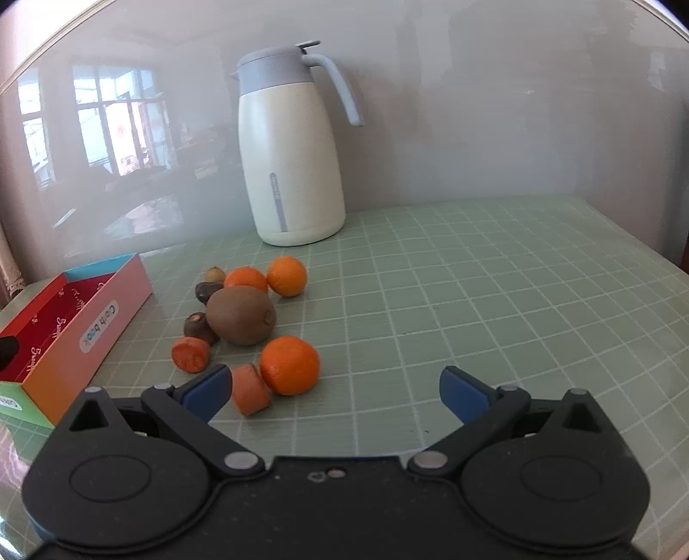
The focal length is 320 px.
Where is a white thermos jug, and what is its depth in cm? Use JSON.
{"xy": [290, 166], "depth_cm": 35.9}
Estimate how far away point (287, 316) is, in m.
0.284
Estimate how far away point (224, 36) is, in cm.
36.1
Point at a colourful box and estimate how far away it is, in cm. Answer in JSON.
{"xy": [68, 329], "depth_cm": 20.9}
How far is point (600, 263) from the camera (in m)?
0.275
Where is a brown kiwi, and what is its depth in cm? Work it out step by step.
Location: (240, 313)
Opposite edges: (241, 285), (241, 345)
Apparent size = 345 − 285 = 60 px
Actual size ≈ 4.6 cm
Distance = focal length × actual size / apparent size = 320 × 4.6 / 60 = 24.5 cm
